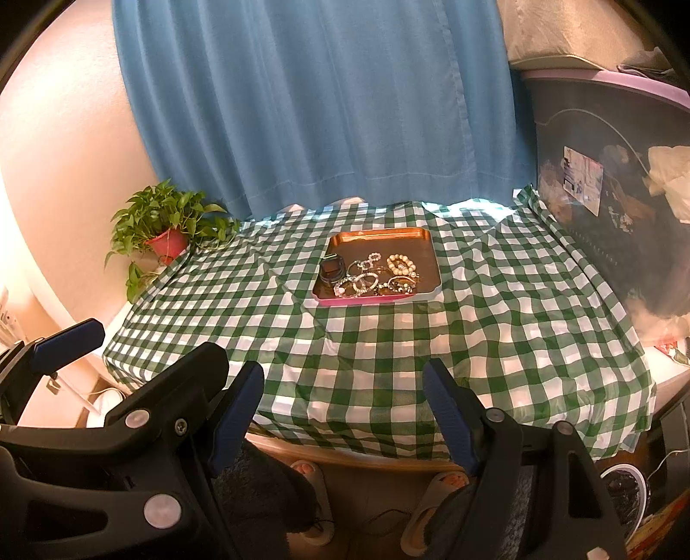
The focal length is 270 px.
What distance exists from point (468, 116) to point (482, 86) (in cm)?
10.0

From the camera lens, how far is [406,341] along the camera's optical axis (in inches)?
15.91

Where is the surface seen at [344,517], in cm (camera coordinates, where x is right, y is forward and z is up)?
(0.1, 55.7, -64.9)

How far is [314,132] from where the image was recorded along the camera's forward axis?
671 millimetres

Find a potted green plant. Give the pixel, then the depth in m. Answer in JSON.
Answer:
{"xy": [169, 228], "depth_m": 0.698}

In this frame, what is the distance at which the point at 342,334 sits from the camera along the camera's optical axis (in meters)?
0.444

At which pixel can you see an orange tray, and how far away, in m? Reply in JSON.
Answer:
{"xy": [380, 234], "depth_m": 0.658}

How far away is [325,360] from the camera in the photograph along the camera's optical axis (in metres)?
0.410

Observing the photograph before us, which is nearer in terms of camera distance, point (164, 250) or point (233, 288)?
point (233, 288)

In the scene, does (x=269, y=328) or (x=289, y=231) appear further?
(x=289, y=231)

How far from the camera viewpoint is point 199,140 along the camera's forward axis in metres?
0.671

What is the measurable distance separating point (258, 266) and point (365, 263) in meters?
0.287

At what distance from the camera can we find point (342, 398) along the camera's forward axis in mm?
353

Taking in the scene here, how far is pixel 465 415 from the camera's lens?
7.4cm

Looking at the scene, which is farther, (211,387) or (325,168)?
(325,168)

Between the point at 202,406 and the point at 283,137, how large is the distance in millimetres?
815

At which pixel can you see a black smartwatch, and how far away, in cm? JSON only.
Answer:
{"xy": [331, 269], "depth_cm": 56.6}

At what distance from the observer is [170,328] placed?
1.809 feet

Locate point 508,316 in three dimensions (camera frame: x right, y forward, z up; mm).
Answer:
(268, 372, -39)

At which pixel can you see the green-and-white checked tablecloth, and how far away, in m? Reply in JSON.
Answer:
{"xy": [496, 310], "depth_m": 0.393}

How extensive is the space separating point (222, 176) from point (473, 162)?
778mm

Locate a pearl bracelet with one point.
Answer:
(401, 264)
